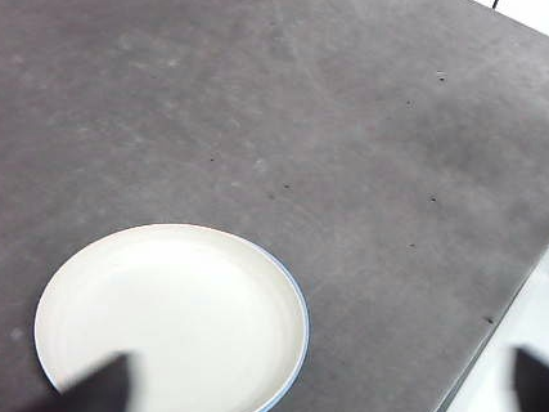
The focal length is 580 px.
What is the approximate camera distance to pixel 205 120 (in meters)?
0.689

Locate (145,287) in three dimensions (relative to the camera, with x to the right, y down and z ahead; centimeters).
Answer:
(-11.0, 7.1, 51.4)

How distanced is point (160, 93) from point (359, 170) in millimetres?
256

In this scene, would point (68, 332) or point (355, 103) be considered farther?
point (355, 103)

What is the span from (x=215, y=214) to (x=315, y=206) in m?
0.104

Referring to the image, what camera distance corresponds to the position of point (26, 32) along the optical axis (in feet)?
2.527

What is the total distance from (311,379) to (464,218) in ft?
0.873

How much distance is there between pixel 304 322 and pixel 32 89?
0.427 m

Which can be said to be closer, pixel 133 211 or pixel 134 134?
pixel 133 211

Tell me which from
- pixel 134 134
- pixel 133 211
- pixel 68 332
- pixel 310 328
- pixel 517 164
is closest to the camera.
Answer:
pixel 68 332

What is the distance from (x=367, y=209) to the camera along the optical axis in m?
0.613

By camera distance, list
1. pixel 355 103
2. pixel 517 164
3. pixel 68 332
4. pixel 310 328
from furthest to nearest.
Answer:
pixel 355 103 > pixel 517 164 > pixel 310 328 > pixel 68 332

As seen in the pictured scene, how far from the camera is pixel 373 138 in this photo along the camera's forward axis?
70.5 cm

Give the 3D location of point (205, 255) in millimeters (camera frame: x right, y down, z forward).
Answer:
(-62, 45, 532)

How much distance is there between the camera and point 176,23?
2.741 feet

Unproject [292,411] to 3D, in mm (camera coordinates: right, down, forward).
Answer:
(14, 159, 447)

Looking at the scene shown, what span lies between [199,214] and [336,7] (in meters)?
0.507

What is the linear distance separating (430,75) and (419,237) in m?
0.326

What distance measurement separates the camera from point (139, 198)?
590mm

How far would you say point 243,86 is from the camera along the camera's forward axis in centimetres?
74.8

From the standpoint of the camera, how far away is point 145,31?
0.808m

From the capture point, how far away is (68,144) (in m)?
0.634
